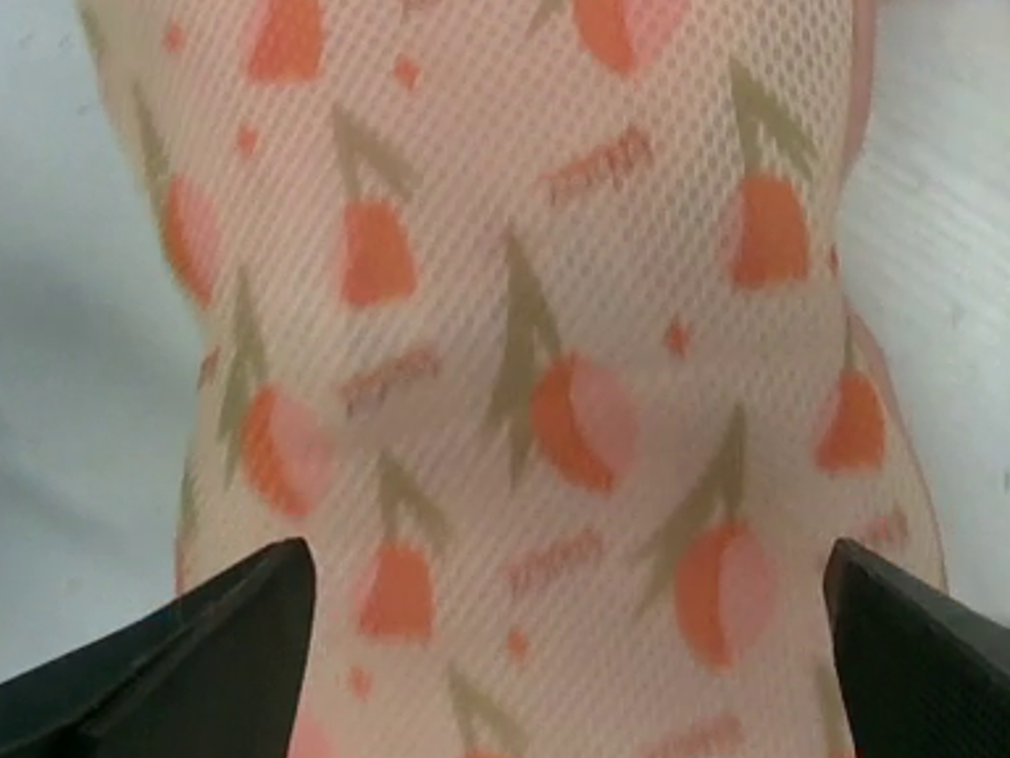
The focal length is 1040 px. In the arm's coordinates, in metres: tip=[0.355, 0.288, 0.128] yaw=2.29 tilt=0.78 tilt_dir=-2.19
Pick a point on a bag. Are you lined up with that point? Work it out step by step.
Bag: pixel (482, 48)
Where the gripper would land, going straight down: (630, 460)
Gap right in the image ≈ -0.027 m
Gap up in the image ≈ 0.078 m
Image right, in the arm's axes = (cos(yaw), sin(yaw)) = (cos(2.29), sin(2.29)) = (-0.659, 0.752)
Image up, in the arm's axes = (-sin(yaw), cos(yaw)) = (-0.752, -0.659)
Move = gap right × image right + gap up × image up = -0.027 × (-0.659, 0.752) + 0.078 × (-0.752, -0.659) = (-0.041, -0.072) m
Target = tip + move = (0.355, 0.288) + (-0.041, -0.072) = (0.314, 0.216) m
Distance to move = √((-0.041)² + (-0.072)²) = 0.083 m
Lined up (within 0.02 m)? 0.083 ≥ 0.02, so no
